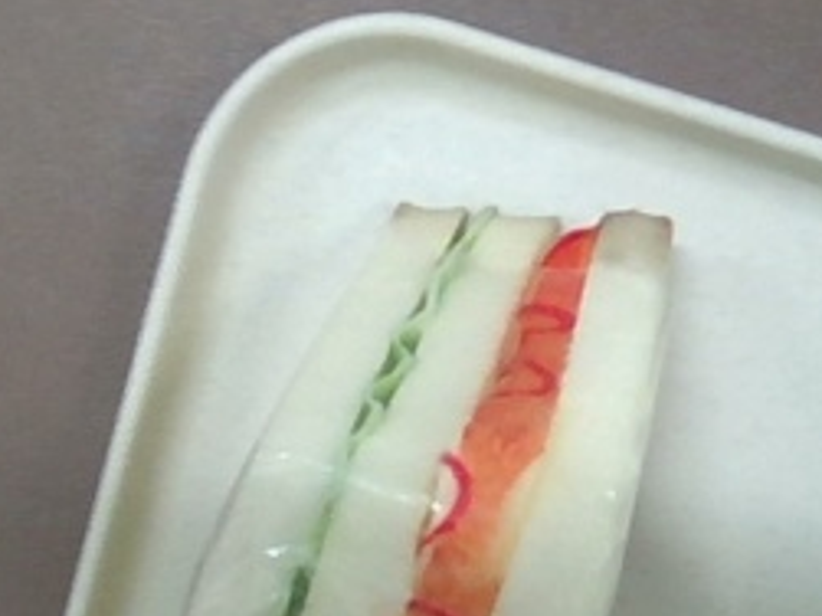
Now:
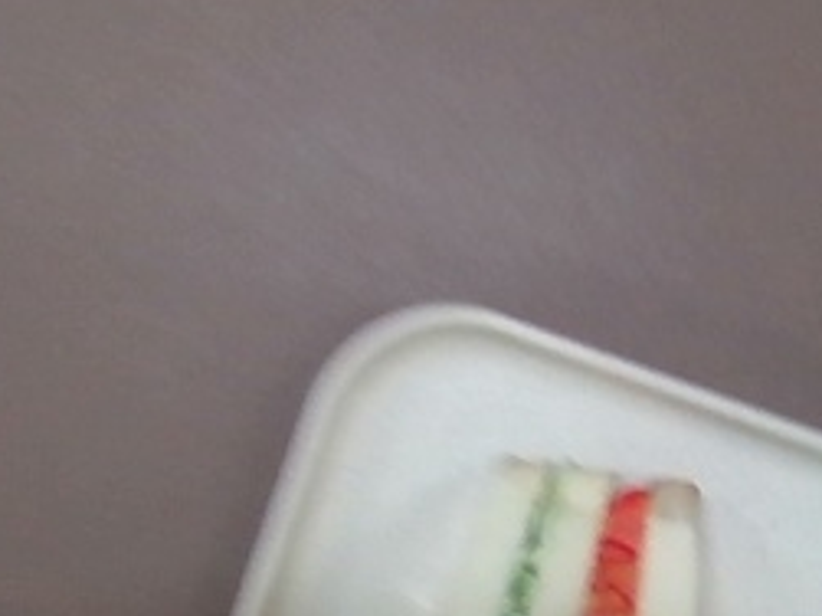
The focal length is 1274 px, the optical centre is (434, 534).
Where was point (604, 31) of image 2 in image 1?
out of view
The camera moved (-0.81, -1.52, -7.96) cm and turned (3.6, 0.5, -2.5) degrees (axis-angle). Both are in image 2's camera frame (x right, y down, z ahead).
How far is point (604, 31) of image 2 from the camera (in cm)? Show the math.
Match in image 1: out of view, so can't triangulate
Depth: about 28.6 cm
